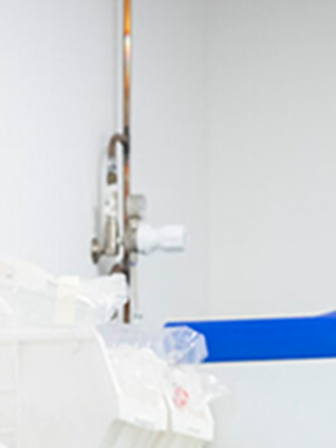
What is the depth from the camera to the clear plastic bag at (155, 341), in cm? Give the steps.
Opposite edges: (105, 344), (206, 346)
Physical size across the line of sight ≈ 11.4 cm
Apparent size = √((206 - 105)² + (346 - 344)²) = 101 px
Focal length ≈ 1430 px
Depth = focal length × physical size / apparent size = 1430 × 11.4 / 101 = 161.4 cm
